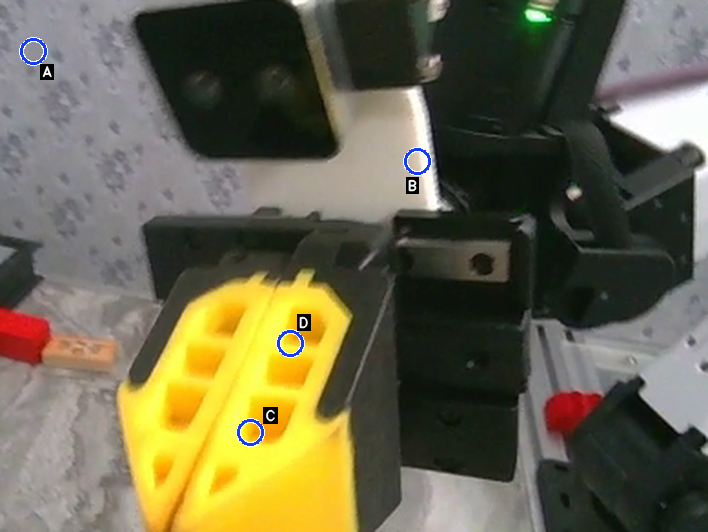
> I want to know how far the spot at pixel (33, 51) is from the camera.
approx. 68.4 centimeters
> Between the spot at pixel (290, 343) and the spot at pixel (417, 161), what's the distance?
approx. 5.8 centimeters
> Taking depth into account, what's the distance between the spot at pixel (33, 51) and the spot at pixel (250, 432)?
approx. 66.9 centimeters
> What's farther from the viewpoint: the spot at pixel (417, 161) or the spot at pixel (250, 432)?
the spot at pixel (417, 161)
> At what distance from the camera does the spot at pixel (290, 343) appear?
approx. 15.1 centimeters
